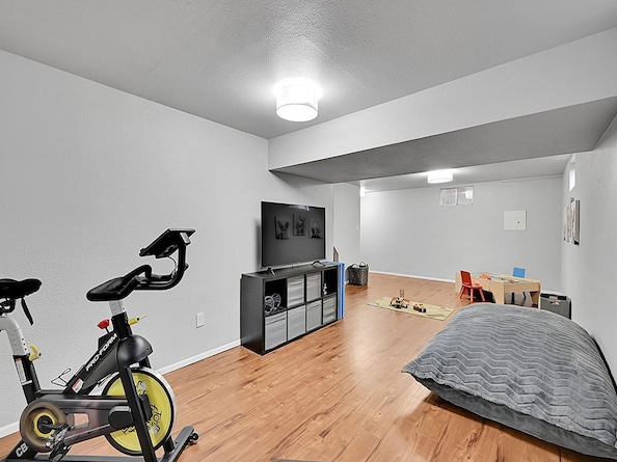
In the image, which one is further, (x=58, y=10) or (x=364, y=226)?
(x=364, y=226)

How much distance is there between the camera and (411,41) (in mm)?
1631

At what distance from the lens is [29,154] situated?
193 centimetres

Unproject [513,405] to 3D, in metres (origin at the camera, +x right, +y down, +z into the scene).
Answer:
(1.25, 1.07, 1.71)

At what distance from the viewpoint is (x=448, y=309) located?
4.58 metres

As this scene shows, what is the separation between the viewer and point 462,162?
9.99 feet

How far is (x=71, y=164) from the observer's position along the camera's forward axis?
210 centimetres

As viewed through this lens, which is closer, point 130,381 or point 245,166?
point 130,381

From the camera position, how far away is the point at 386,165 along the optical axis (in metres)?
3.16

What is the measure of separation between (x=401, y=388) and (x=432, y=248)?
5.46 m

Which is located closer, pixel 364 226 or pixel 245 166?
pixel 245 166

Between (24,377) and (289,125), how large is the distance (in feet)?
8.73

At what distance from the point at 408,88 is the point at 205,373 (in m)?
2.92

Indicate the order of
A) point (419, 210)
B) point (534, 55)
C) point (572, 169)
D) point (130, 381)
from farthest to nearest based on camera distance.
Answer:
1. point (419, 210)
2. point (572, 169)
3. point (534, 55)
4. point (130, 381)

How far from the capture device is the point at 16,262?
188cm

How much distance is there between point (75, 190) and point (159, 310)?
1137 millimetres

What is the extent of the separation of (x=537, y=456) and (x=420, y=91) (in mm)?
2468

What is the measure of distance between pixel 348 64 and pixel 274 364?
2578 mm

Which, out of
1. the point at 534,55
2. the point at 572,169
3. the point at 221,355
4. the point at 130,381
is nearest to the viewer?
the point at 130,381

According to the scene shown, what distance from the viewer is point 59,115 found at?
6.73 feet

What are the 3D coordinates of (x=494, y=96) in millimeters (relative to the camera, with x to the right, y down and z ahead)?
(1209, -871, 1868)

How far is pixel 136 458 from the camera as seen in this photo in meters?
1.62

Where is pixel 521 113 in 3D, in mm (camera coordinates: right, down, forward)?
(1313, -718, 1765)
